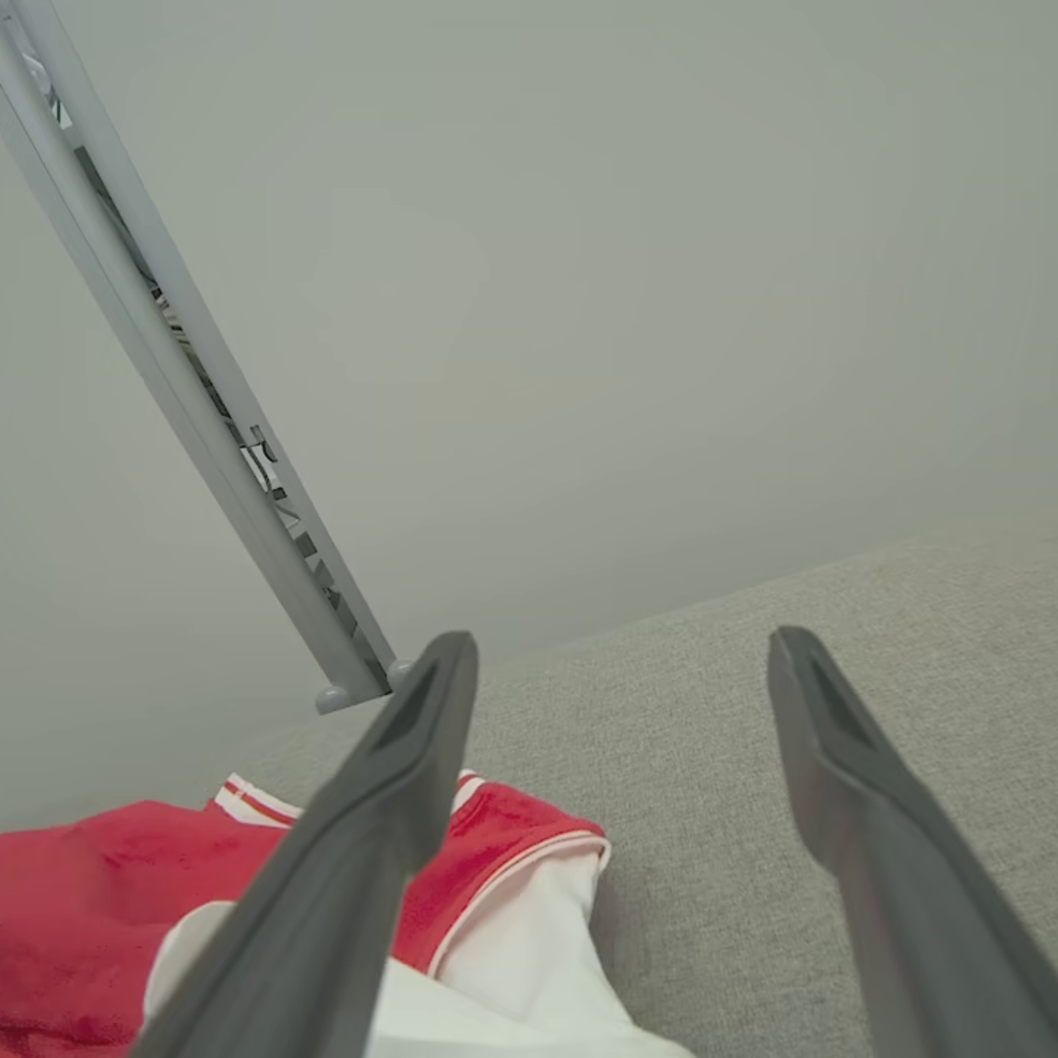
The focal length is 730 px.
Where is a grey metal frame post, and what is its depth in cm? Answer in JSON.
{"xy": [108, 229], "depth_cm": 53.4}
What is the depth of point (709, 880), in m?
0.230
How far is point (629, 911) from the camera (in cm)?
22.8
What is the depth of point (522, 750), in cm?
32.5
